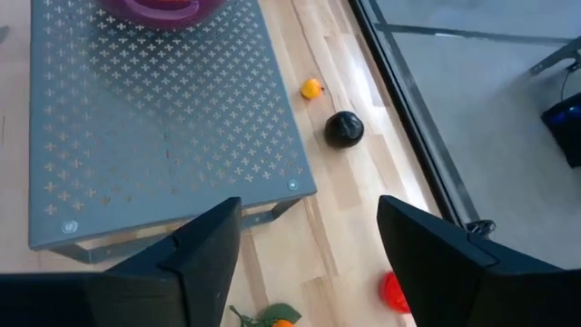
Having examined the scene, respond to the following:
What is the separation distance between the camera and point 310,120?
478 mm

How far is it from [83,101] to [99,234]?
0.112 m

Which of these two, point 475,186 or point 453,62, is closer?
point 475,186

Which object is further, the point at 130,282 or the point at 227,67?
the point at 227,67

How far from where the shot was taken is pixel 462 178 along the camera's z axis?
5.795 feet

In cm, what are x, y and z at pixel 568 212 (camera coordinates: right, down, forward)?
(186.9, 33.8, 195.6)

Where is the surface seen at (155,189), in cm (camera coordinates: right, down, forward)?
(-10.5, 2.2, 23.3)

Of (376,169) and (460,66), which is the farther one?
(460,66)

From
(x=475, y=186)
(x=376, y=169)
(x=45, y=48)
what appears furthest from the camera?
(x=475, y=186)

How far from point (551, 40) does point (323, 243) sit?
3644 millimetres

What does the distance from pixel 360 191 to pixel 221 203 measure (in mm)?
382

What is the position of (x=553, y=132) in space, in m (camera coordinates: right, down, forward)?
(2.007, -0.222, 2.221)

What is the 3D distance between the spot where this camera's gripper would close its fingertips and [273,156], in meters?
0.171

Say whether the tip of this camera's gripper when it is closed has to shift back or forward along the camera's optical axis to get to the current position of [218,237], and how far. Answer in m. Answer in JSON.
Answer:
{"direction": "back", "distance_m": 0.029}

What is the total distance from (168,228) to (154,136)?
0.142m

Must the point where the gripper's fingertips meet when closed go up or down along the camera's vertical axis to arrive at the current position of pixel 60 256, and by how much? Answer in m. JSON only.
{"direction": "down", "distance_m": 0.080}

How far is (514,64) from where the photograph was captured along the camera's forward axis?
243.3 centimetres

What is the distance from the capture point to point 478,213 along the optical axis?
1.705 metres

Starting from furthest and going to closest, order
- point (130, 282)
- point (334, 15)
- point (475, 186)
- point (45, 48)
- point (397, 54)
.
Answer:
point (397, 54), point (475, 186), point (334, 15), point (45, 48), point (130, 282)

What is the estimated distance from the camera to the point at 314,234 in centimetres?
40.5

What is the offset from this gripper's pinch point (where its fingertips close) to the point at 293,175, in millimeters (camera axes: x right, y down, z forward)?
(-6, -5, 167)

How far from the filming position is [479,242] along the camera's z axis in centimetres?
6.9

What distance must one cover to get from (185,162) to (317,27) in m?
0.437

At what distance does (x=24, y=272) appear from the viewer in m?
0.290

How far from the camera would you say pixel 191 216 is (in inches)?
9.26

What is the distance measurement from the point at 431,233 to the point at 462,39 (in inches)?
110.90

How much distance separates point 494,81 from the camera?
88.95 inches
